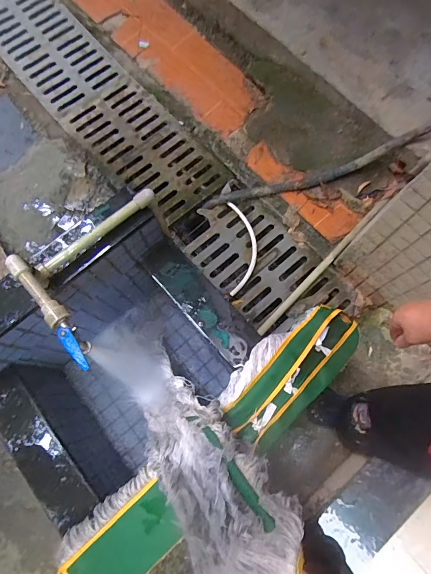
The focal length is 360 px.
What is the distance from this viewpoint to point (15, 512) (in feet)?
3.55

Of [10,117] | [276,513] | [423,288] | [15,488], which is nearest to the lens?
[276,513]

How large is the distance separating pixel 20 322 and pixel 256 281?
0.79m

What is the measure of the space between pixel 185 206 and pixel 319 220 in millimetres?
518

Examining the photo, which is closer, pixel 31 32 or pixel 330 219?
pixel 330 219

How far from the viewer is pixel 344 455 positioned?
110.5 centimetres

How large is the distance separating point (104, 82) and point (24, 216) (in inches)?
27.44

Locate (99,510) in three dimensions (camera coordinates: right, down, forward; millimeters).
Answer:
(-256, 492, 795)

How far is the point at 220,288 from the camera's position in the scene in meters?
1.29

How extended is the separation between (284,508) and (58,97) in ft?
5.60

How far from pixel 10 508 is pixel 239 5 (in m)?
1.95

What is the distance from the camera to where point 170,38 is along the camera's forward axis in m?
1.56

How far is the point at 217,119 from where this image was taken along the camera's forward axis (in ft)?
4.94

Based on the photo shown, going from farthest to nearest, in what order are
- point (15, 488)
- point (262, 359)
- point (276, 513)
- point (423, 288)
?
point (15, 488) > point (423, 288) > point (262, 359) > point (276, 513)

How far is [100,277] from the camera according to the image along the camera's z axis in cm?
90.4

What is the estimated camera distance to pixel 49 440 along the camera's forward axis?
0.87 metres

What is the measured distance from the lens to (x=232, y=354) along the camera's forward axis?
1156 mm

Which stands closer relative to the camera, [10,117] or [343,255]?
[343,255]

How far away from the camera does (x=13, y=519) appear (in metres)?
1.08

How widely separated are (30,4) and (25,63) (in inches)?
11.40

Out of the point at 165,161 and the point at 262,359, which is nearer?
the point at 262,359

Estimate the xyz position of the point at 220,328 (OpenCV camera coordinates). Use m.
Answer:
(0.017, 0.136, 1.172)

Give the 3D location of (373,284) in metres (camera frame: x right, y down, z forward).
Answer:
(0.520, -0.010, 1.186)
